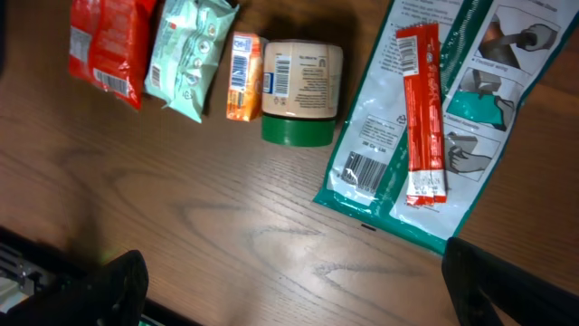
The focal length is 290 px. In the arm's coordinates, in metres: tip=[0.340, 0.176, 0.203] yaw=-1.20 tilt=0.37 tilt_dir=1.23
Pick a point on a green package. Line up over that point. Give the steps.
Green package: at (195, 19)
Going straight down, the gripper lands at: (345, 159)
Offset right in the image ≈ -0.147 m
Offset up in the image ≈ 0.133 m
Image right, in the arm's axes = (cos(yaw), sin(yaw)) = (cos(-1.20), sin(-1.20)) = (0.362, -0.932)
Image up, in the arm's axes = (-sin(yaw), cos(yaw)) = (0.932, 0.362)
Move = offset right × image right + offset up × image up = -0.147 × (0.362, -0.932) + 0.133 × (0.932, 0.362) = (0.071, 0.185) m
Target = tip + move = (0.340, 0.176) + (0.071, 0.185) = (0.411, 0.361) m
Length of the move = √(0.071² + 0.185²) = 0.198 m
Lined up to begin with (within 0.02 m)? 0.198 ≥ 0.02, so no
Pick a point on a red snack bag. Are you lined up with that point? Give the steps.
Red snack bag: at (109, 22)
Going straight down, the gripper lands at: (345, 159)
Offset right in the image ≈ -0.246 m
Offset up in the image ≈ 0.137 m
Image right, in the arm's axes = (cos(yaw), sin(yaw)) = (cos(-1.20), sin(-1.20)) = (0.362, -0.932)
Image up, in the arm's axes = (-sin(yaw), cos(yaw)) = (0.932, 0.362)
Move = offset right × image right + offset up × image up = -0.246 × (0.362, -0.932) + 0.137 × (0.932, 0.362) = (0.039, 0.279) m
Target = tip + move = (0.340, 0.176) + (0.039, 0.279) = (0.379, 0.455) m
Length of the move = √(0.039² + 0.279²) = 0.282 m
Lined up (within 0.02 m)? 0.282 ≥ 0.02, so no
